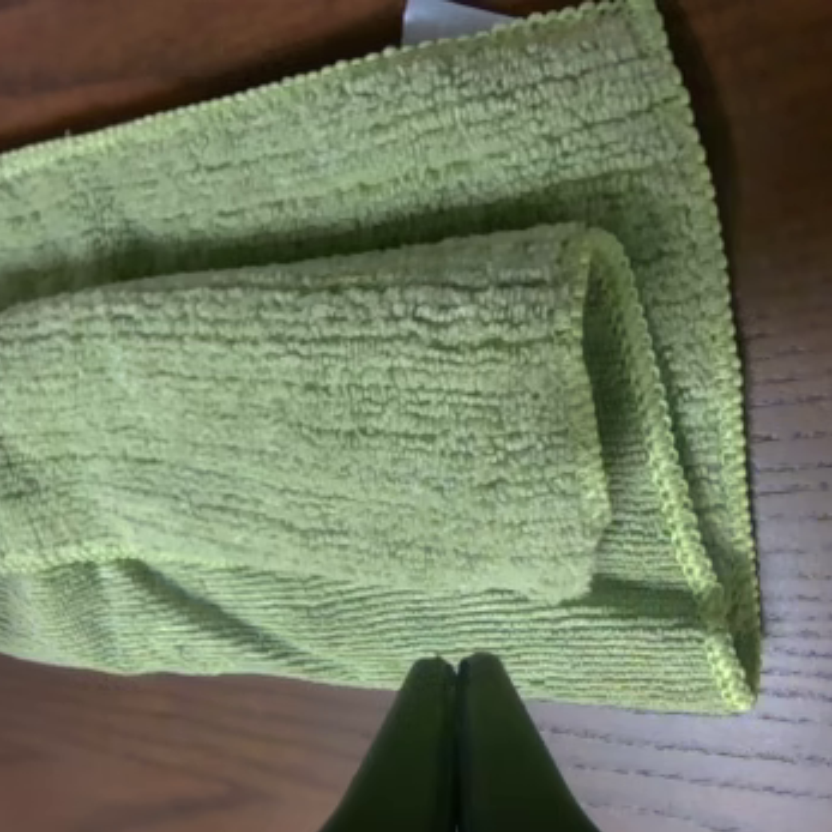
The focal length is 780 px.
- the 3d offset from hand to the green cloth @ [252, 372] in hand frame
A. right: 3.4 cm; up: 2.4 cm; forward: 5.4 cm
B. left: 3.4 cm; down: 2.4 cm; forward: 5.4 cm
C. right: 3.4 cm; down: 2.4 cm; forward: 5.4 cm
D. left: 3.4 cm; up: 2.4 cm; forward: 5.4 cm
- D
